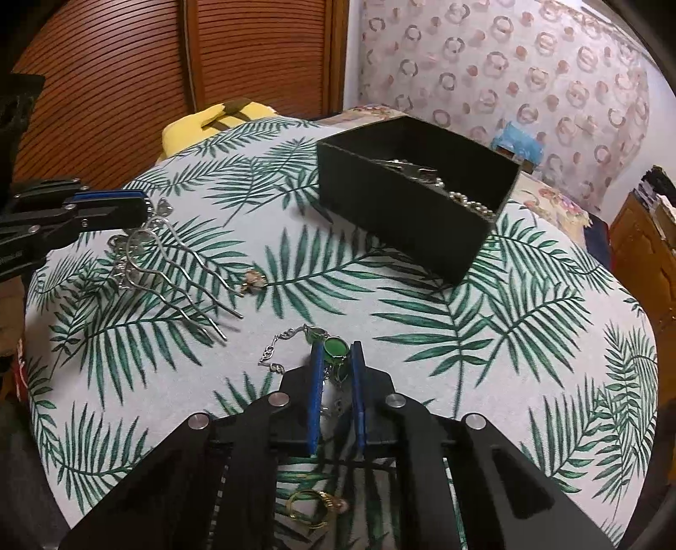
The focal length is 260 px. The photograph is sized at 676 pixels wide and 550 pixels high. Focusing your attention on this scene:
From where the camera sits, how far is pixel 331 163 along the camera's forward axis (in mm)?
166

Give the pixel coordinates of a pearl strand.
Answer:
(469, 203)

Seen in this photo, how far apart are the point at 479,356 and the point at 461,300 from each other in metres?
0.039

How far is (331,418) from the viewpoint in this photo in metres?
0.112

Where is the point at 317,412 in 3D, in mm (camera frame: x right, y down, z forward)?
(-6, 42, 79)

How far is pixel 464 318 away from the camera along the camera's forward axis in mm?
145

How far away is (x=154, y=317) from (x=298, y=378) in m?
0.116

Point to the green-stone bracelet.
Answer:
(336, 349)

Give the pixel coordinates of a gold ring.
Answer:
(315, 506)

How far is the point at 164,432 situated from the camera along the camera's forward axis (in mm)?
99

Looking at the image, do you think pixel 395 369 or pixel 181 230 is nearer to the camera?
pixel 395 369

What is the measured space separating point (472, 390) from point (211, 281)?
0.171 metres

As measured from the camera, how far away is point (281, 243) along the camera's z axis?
0.592 feet

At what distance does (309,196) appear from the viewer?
0.215 m

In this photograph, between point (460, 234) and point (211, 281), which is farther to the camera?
point (211, 281)

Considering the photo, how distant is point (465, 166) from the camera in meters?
0.206

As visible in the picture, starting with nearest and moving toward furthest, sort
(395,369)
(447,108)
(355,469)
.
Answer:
(355,469), (395,369), (447,108)

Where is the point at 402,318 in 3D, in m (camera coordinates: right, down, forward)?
(0.037, 0.019, 0.145)

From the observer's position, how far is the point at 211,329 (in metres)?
0.138

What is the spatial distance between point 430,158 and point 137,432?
12.64 inches

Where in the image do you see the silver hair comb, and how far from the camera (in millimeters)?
(169, 271), 164 millimeters

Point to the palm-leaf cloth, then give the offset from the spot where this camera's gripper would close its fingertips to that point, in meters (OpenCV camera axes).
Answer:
(486, 339), offset (0.089, -0.004, 0.007)
